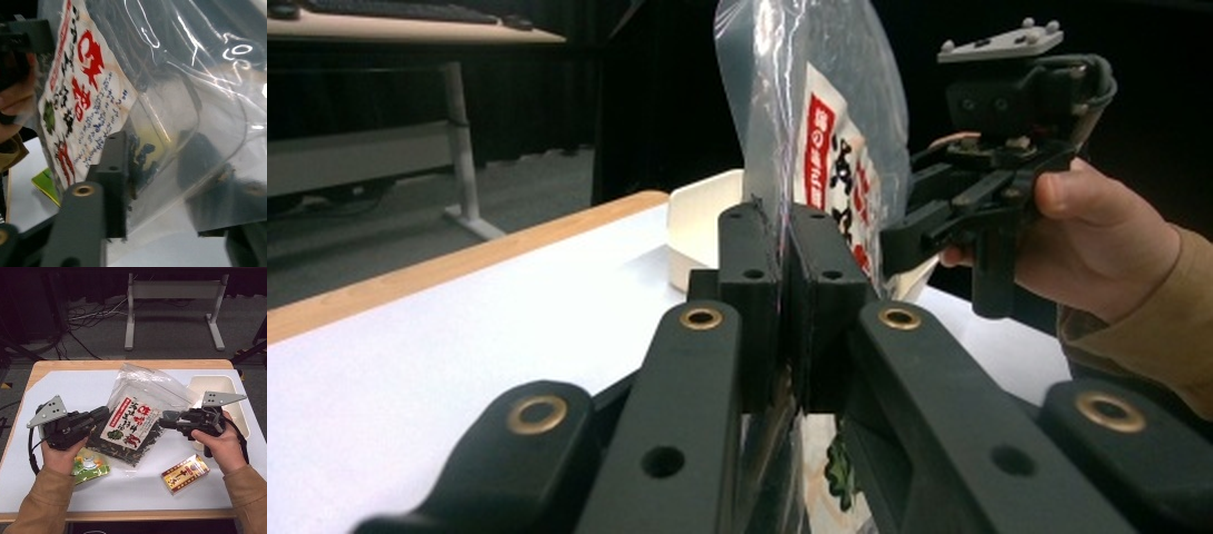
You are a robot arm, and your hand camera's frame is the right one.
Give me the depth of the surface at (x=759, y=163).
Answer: 11.3 cm
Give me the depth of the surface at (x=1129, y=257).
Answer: 26.2 cm
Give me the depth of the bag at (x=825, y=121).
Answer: 13.9 cm
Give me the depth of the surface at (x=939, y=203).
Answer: 22.6 cm
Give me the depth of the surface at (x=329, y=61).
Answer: 89.6 cm
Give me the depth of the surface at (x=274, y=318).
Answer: 38.0 cm
